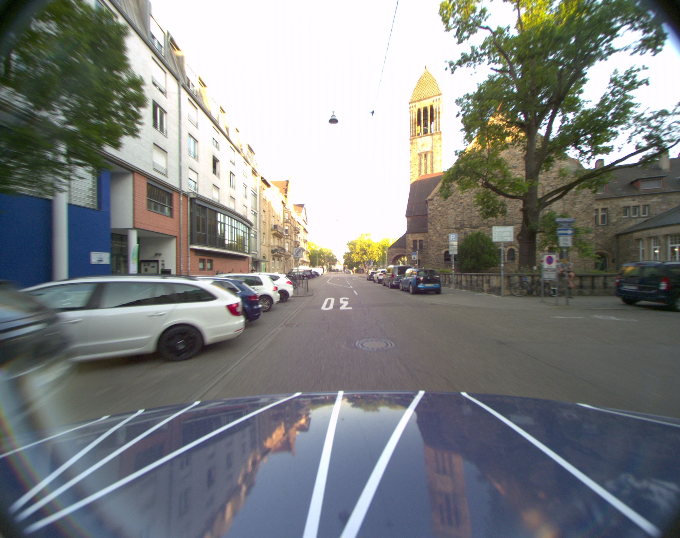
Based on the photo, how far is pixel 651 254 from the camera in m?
21.9

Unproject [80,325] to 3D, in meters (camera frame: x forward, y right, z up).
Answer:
(3.48, -3.79, -0.78)

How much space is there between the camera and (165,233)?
54.0 feet

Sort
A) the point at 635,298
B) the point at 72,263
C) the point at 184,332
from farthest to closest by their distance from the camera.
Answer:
the point at 72,263
the point at 635,298
the point at 184,332

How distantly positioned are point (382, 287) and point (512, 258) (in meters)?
23.4

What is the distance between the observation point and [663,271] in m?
8.60

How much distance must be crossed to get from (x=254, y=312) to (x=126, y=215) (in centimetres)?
1320

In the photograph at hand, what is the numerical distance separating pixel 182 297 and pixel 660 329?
11546mm

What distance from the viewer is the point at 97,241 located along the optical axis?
12273 mm

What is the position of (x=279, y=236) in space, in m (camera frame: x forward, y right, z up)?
(44.57, -11.61, 6.48)

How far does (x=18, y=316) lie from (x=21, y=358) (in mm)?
647

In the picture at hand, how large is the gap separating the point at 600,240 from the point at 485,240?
12.4 metres

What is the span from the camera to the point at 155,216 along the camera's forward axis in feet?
50.9

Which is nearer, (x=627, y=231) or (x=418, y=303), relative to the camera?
(x=418, y=303)

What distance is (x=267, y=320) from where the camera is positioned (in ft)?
27.3

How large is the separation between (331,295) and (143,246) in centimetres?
1443

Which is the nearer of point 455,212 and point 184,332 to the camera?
point 184,332

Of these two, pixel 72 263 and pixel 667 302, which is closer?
pixel 667 302

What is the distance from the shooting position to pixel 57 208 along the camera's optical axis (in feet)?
34.1

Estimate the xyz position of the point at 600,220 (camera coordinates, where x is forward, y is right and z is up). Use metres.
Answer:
(26.28, 28.47, 5.68)

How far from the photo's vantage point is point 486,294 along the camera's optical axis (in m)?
13.1

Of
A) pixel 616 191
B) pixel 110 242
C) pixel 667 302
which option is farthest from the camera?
pixel 616 191

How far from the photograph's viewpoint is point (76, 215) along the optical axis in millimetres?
11487
